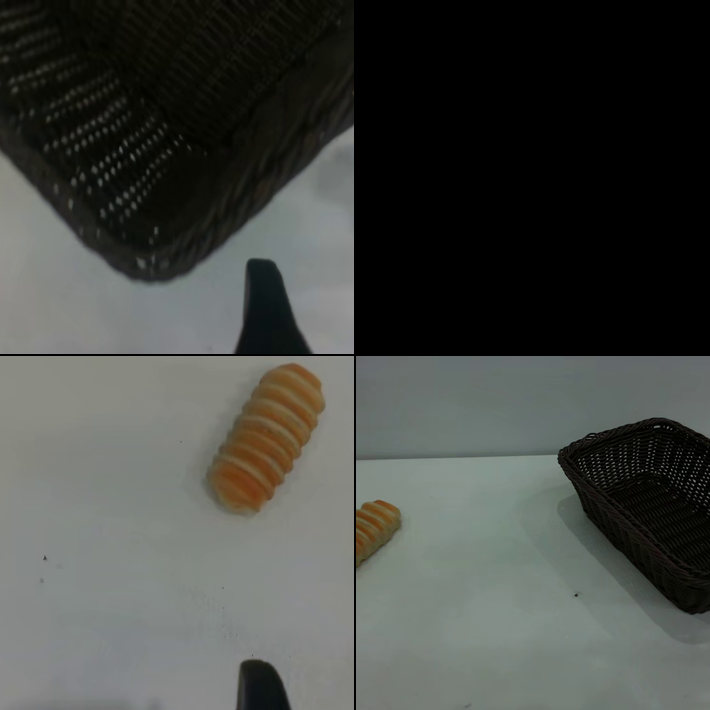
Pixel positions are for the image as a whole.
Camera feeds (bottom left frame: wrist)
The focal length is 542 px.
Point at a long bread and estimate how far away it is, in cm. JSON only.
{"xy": [266, 438], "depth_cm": 47.0}
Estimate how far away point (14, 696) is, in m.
0.437
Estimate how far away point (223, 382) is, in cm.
52.7
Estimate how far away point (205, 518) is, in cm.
48.9
